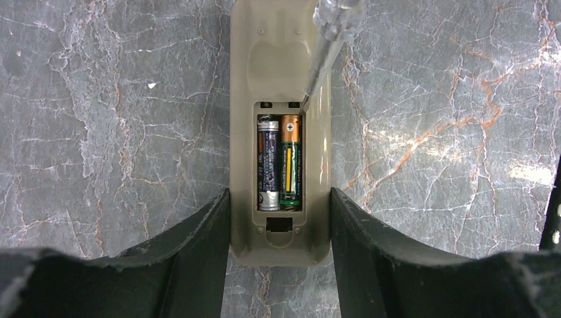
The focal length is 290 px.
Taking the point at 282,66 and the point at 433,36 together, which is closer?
the point at 282,66

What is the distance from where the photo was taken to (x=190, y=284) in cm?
7.9

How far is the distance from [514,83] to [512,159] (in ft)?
0.136

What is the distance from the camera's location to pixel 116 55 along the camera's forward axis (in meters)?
0.155

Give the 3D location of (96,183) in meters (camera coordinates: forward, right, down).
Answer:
(0.154, -0.102, 0.013)

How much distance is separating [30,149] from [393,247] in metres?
0.187

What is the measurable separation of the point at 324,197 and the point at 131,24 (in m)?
0.139

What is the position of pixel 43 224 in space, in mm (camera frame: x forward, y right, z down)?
(153, -130, 35)

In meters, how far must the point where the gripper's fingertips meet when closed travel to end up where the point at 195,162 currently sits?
0.049

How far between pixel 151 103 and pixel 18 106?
2.88 inches

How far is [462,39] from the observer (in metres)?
0.154

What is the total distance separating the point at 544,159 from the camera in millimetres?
152

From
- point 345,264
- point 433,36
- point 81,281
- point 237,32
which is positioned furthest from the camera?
point 433,36

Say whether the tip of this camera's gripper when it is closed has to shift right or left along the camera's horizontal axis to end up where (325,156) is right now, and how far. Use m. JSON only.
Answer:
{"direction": "right", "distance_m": 0.021}

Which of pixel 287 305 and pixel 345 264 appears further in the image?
pixel 287 305

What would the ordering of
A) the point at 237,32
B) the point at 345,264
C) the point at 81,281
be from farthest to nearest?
the point at 237,32 → the point at 345,264 → the point at 81,281

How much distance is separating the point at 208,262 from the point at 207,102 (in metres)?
0.089

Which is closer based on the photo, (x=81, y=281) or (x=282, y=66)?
(x=81, y=281)

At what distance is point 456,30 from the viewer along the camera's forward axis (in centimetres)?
15.4

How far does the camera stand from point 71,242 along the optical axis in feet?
0.502

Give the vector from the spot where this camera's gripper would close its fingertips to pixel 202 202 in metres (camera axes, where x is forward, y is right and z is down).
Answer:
(0.004, -0.042, 0.004)

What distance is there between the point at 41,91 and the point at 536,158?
27.1 centimetres

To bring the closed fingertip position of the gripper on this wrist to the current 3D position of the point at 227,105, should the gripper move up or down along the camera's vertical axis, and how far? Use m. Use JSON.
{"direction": "up", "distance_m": 0.048}

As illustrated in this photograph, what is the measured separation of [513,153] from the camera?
0.153 meters

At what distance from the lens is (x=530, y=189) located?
15.2cm

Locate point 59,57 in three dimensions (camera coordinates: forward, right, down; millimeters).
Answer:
(155, -123, -56)

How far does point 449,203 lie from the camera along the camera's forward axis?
0.152m
